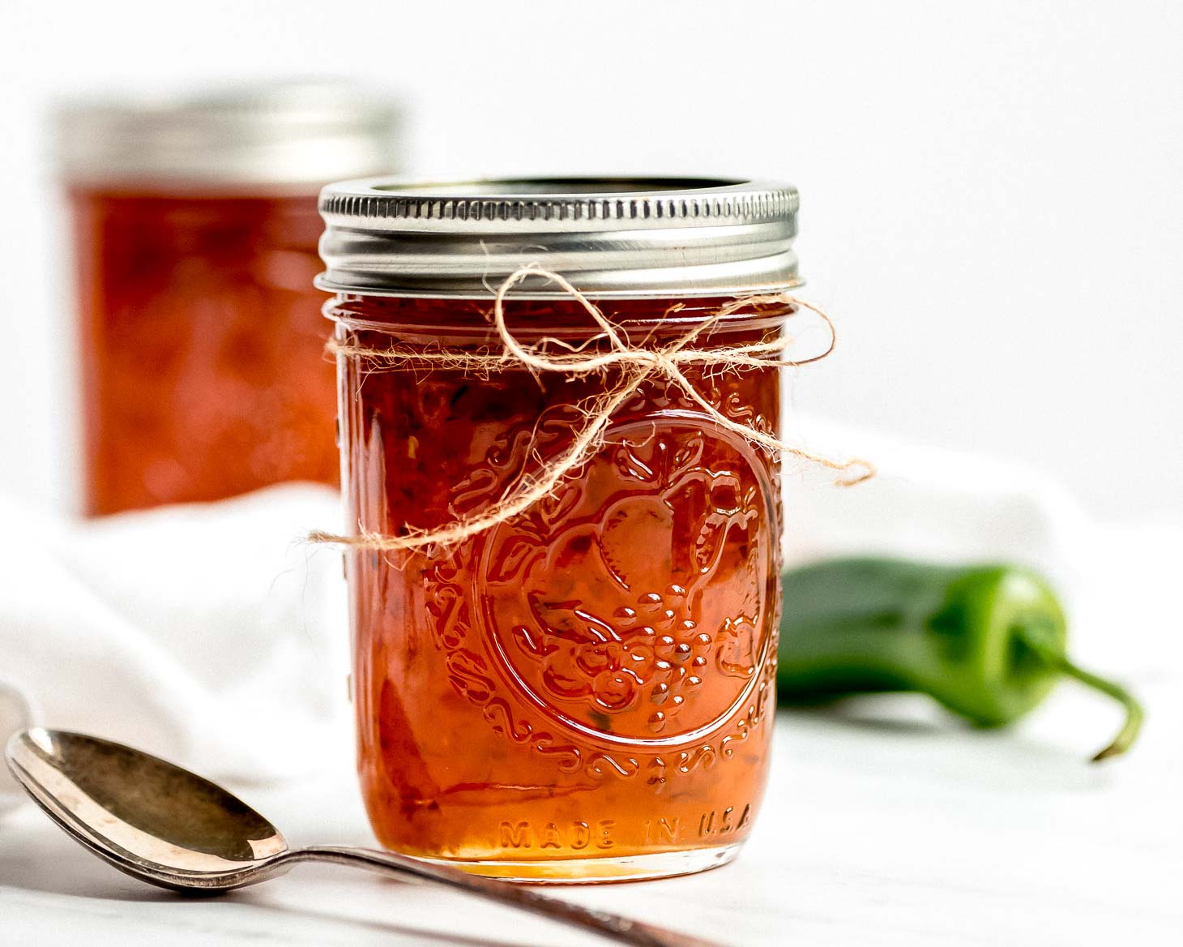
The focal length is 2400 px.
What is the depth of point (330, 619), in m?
0.454
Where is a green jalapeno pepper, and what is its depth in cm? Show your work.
Pixel: (933, 640)
Edge pixels: (783, 615), (1138, 704)
Apparent size = sqrt((1138 - 783)^2 + (704 - 615)^2) = 366 px
Real size: about 6.8 cm
Depth = focal length * real size / apparent size = 2400 * 6.8 / 366 = 44.6 cm
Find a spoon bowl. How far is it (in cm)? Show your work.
Pixel: (147, 812)
Edge pixels: (7, 751), (284, 872)
Apparent size = sqrt((284 - 7)^2 + (872 - 751)^2) = 302 px
Real size: about 4.5 cm
Depth = focal length * real size / apparent size = 2400 * 4.5 / 302 = 35.8 cm
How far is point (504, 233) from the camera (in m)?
0.327
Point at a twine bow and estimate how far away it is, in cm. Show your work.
Pixel: (598, 405)
Edge pixels: (309, 537), (834, 344)
Apparent size = sqrt((834 - 309)^2 + (537 - 344)^2) = 559 px
Real size: about 7.7 cm
Depth = focal length * real size / apparent size = 2400 * 7.7 / 559 = 33.1 cm
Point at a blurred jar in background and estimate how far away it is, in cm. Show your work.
Pixel: (207, 285)
Edge pixels: (175, 502), (239, 90)
Apparent size = sqrt((239 - 175)^2 + (502 - 90)^2) = 417 px
Real size: about 9.2 cm
Depth = focal length * real size / apparent size = 2400 * 9.2 / 417 = 52.9 cm
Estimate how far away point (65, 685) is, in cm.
40.6
